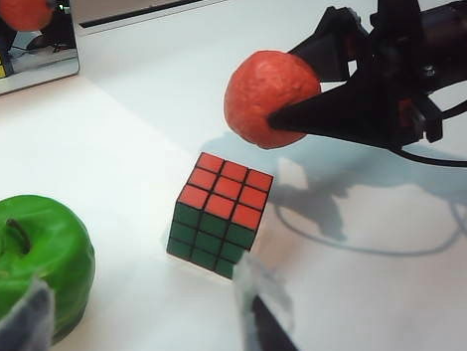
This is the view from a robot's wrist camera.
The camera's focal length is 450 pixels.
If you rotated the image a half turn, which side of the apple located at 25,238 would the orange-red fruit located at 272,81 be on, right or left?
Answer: left
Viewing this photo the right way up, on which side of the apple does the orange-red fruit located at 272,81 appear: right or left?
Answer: right
